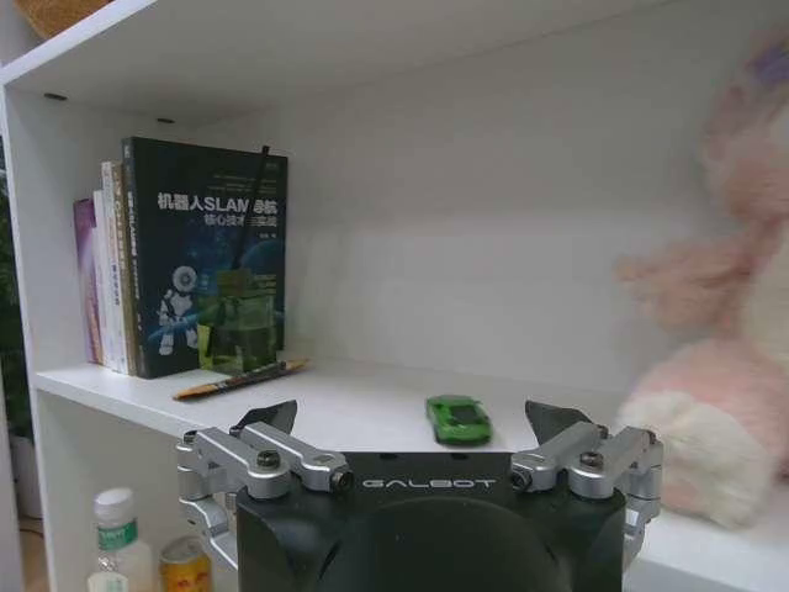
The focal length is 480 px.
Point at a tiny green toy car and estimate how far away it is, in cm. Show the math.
Location: (459, 418)
Edge pixels: (429, 420), (488, 420)
Span in the image = 488 − 429 = 59 px
Physical span ≈ 4.1 cm
Distance from the camera = focal length × physical span / span in the image = 480 × 4.1 / 59 = 33.4 cm
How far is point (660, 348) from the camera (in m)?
0.394
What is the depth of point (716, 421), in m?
0.210
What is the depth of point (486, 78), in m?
0.455
